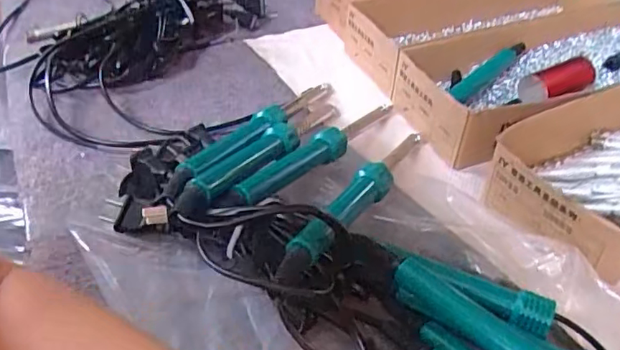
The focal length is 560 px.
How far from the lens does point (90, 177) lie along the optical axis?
1.381ft

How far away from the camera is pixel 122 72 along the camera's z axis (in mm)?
518

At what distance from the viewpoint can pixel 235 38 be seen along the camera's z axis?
605 mm

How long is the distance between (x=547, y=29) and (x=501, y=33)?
0.060 meters

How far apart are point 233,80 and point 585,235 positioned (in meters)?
0.338

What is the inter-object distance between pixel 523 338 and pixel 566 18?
376 millimetres

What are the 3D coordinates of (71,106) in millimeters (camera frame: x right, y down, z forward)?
(-215, -61, 496)

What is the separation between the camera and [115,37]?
0.518 m

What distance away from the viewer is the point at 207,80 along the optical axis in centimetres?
54.6

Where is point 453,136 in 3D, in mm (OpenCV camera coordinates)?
(114, -31, 444)

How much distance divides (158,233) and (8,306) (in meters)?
0.124

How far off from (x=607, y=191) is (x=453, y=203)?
0.335 feet

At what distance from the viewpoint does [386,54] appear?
53.0 cm

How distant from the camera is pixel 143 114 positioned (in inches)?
19.58

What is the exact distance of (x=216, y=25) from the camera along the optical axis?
1.948 ft

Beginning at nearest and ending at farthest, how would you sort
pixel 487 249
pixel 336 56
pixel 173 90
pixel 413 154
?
pixel 487 249, pixel 413 154, pixel 173 90, pixel 336 56

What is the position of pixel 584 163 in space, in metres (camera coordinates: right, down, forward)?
(0.197, -0.008, 0.401)

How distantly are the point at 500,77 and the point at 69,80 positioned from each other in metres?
0.394

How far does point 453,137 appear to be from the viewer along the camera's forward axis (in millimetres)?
443

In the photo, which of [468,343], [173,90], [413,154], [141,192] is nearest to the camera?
[468,343]

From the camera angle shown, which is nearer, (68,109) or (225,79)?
(68,109)

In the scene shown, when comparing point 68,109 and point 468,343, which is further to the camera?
point 68,109

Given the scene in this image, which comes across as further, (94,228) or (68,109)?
(68,109)
